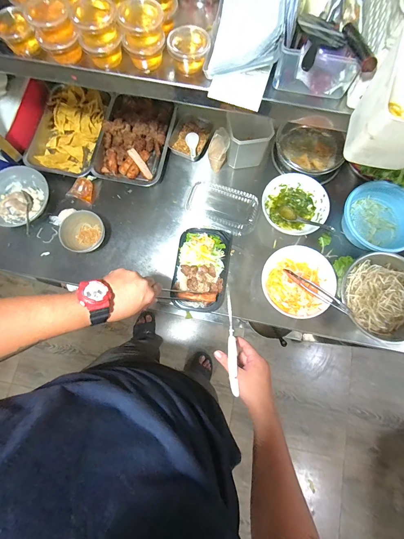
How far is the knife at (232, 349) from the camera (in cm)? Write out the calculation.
Opposite edges: (229, 290), (234, 396)
Real size across the view ≈ 22.6 cm
Size in the image = √((234 - 229)² + (396 - 290)²) = 106 px
Focal length ≈ 250 px
Depth = focal length · real size / size in the image = 250 · 22.6 / 106 = 53.3 cm
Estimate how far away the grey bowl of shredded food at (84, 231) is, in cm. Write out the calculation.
Opposite edges: (58, 231), (105, 231)
Real size across the view ≈ 13.0 cm
Size in the image = 105 - 58 = 47 px
Depth = focal length · real size / size in the image = 250 · 13.0 / 47 = 69.1 cm
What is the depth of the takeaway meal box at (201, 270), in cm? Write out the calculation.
Opposite edges: (207, 228), (195, 311)
Real size across the view ≈ 22.4 cm
Size in the image = √((207 - 195)² + (311 - 228)²) = 84 px
Depth = focal length · real size / size in the image = 250 · 22.4 / 84 = 66.7 cm
